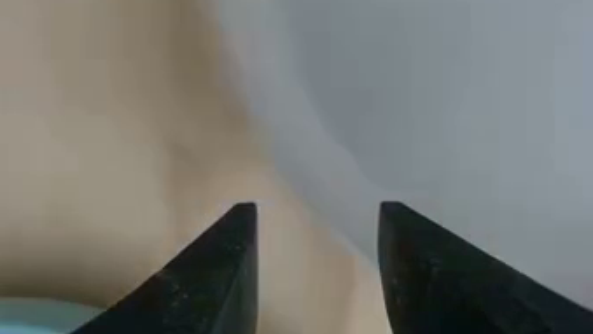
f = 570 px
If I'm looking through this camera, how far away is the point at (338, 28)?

~116 millimetres

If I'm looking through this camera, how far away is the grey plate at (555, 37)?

~121 millimetres

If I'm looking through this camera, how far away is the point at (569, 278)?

~147 millimetres

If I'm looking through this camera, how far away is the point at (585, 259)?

~145 millimetres

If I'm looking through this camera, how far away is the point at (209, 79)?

~119 millimetres

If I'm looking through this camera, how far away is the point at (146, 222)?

~132 millimetres

